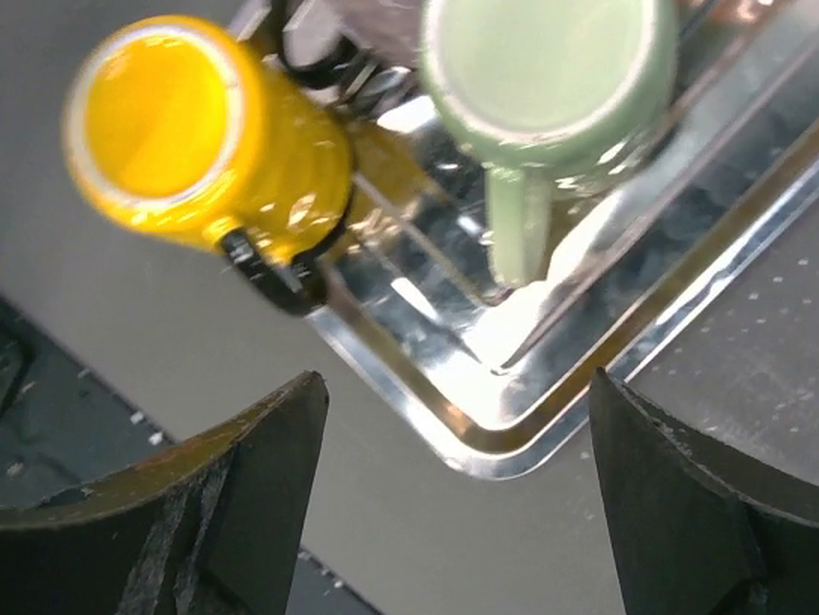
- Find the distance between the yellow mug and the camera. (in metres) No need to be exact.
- The depth is 0.21 m.
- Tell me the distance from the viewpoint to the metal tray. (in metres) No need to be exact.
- Around 0.24 m.
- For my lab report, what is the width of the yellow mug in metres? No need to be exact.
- Approximately 0.07 m.
